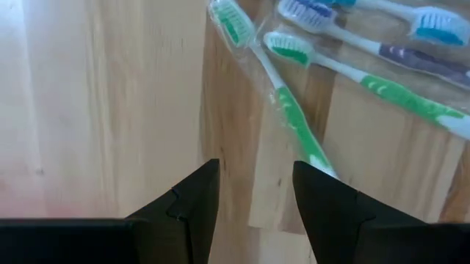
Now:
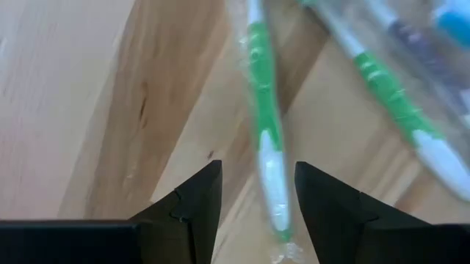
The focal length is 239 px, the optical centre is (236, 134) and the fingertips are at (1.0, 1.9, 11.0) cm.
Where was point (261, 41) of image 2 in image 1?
[287, 97]
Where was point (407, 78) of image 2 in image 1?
[412, 81]
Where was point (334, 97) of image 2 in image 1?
[357, 114]
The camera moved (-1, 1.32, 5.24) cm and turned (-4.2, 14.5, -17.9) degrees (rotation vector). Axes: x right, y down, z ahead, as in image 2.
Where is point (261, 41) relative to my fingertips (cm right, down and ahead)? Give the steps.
In image 1: (287, 97)
Lens distortion: small
With the camera's turn undone = (287, 97) rotated by (4.2, -14.5, 17.9) degrees = (238, 88)
Shift in y = 88 - 41 = 47 px
Pixels from centre = 88 - 134 = -46 px
Depth = (focal length * move down - pixels from centre * move ahead) / shift = (239 * 1.32 - (-46) * 5.24) / 47 = (315.48 - (-241.04)) / 47 = 556.52 / 47 = 11.8 cm
Right of the camera = (x - centre x) * depth / focal length = (261 - 236) * 11.8 / 239 = 1.2 cm
Down from the camera = (y - centre y) * depth / focal length = (41 - 134) * 11.8 / 239 = -4.6 cm
From the fingertips = (right, down, depth) - fingertips = (1.2, -4.6, 11.8) - (1.0, 1.9, 11.0) = (0.2, -6.5, 0.8) cm
Between the fingers? no
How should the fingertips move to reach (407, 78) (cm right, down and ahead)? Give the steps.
In image 1: (412, 81)
Lens distortion: small
With the camera's turn undone = (412, 81) rotated by (4.2, -14.5, 17.9) degrees = (343, 112)
Shift in x = 343 - 407 = -64 px
Pixels from centre = 343 - 236 = 107 px
Depth = (focal length * move right - pixels from centre * move ahead) / shift = (239 * (-1) - 107 * 5.24) / (-64) = (-239 - 560.68) / (-64) = -799.68 / (-64) = 12.5 cm
Right of the camera = (x - centre x) * depth / focal length = (407 - 236) * 12.5 / 239 = 8.9 cm
Down from the camera = (y - centre y) * depth / focal length = (78 - 134) * 12.5 / 239 = -2.9 cm
From the fingertips = (right, down, depth) - fingertips = (8.9, -2.9, 12.5) - (1.0, 1.9, 11.0) = (7.9, -4.8, 1.5) cm
Between the fingers? no
